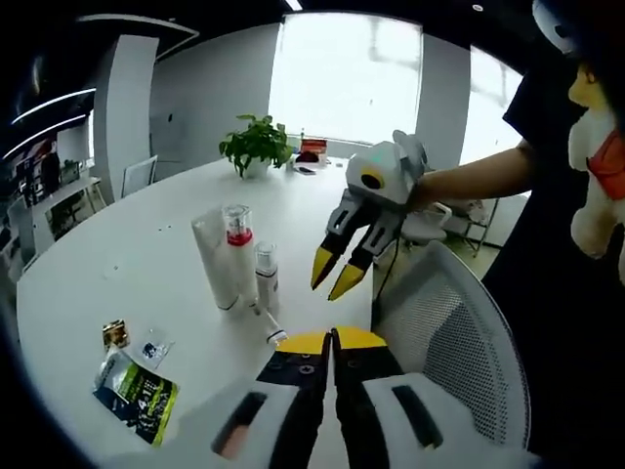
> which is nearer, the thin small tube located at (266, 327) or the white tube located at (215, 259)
white tube
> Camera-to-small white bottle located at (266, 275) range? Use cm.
29.2
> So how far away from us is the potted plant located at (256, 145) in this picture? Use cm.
90.1
